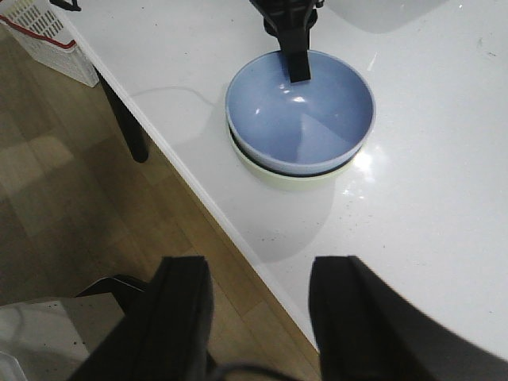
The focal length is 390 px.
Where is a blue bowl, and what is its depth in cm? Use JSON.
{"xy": [300, 128], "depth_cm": 40.1}
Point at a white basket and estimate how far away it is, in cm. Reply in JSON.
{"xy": [30, 21], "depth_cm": 130.8}
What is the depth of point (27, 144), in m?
1.341
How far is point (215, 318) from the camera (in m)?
1.094
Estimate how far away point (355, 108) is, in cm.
37.1
